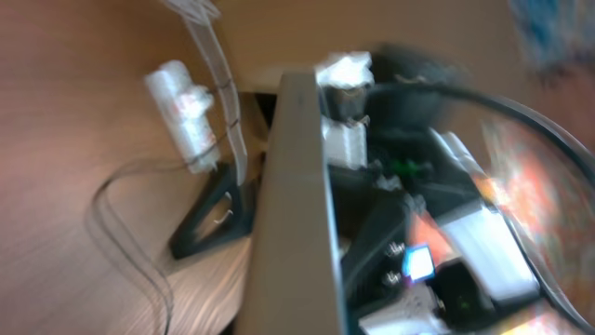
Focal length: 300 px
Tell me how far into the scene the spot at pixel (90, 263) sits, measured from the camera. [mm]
Relative to the camera, the spot at pixel (90, 263) sits at a depth of 333 mm.
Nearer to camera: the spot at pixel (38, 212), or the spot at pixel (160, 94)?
Comparing the spot at pixel (38, 212) and the spot at pixel (160, 94), the smaller distance from the camera belongs to the spot at pixel (38, 212).
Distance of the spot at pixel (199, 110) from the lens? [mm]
Relative to the camera, the spot at pixel (199, 110) sits at a depth of 552 mm.
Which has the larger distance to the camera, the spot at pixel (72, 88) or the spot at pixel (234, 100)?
Given the spot at pixel (72, 88) and the spot at pixel (234, 100), the farther one from the lens is the spot at pixel (234, 100).
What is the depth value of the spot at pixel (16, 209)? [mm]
Relative to the camera, the spot at pixel (16, 209) sits at a depth of 283 mm.
